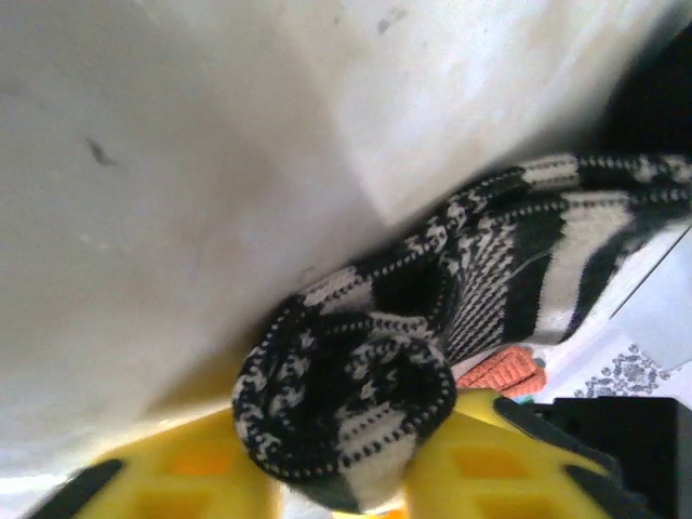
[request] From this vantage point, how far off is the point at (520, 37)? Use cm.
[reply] 5.7
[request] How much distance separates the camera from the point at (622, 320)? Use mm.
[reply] 487
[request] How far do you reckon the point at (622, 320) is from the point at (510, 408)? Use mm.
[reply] 470
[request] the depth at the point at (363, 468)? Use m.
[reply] 0.063
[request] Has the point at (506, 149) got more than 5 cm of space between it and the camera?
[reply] Yes.
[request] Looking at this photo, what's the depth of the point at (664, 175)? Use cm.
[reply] 8.0
